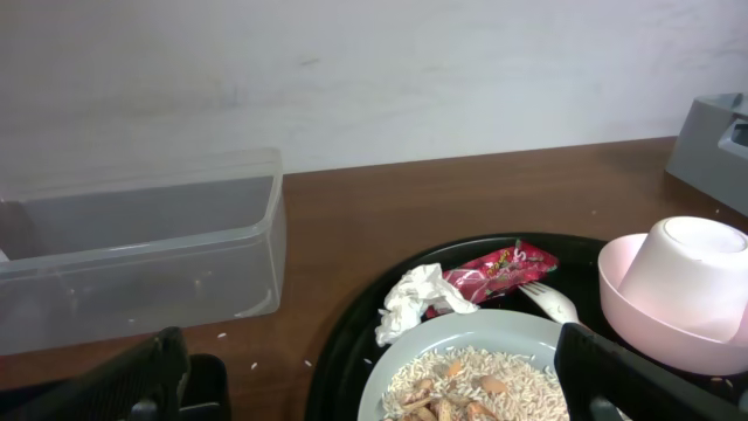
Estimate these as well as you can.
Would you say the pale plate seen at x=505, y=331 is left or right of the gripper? right
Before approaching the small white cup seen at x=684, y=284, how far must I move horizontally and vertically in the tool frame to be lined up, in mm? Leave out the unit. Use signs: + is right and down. 206, 81
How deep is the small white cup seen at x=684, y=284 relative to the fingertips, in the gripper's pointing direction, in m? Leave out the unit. 0.132
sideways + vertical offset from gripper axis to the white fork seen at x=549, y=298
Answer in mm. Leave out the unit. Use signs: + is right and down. 145, 130
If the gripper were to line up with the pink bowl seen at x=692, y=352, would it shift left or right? right
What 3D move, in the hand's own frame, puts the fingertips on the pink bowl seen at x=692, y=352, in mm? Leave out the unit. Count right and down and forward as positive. 204, 115, 106
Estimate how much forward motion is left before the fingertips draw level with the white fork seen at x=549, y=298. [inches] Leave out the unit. 7.0
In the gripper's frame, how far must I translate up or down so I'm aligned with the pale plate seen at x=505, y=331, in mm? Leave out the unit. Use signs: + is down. 135
